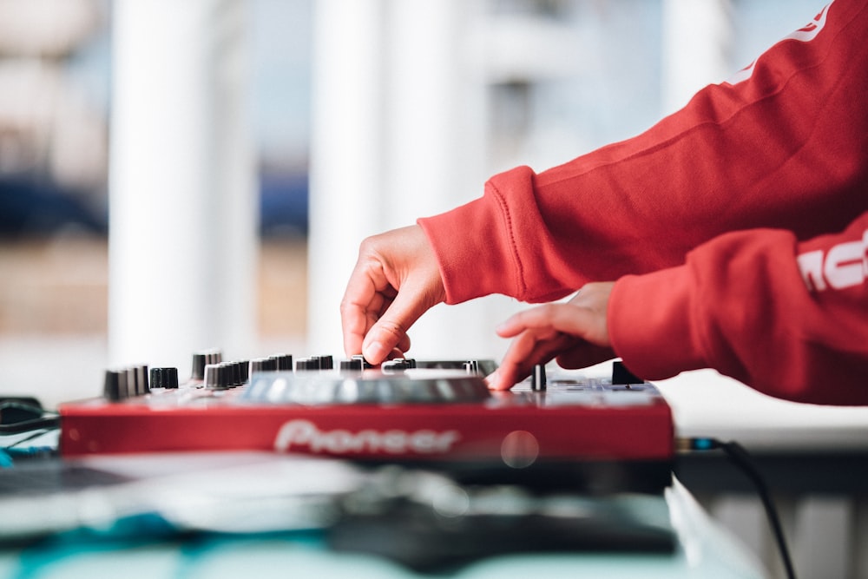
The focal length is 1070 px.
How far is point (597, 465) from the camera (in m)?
0.795
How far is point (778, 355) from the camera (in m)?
0.902
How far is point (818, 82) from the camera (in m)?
1.111
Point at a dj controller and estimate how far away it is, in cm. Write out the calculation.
Location: (384, 416)
Opposite edges: (59, 407), (671, 429)
Size in the image = √((671 - 59)² + (429 - 407)²) = 612 px
Real size ≈ 46.0 cm
Depth = focal length · real size / size in the image = 1070 · 46.0 / 612 = 80.4 cm
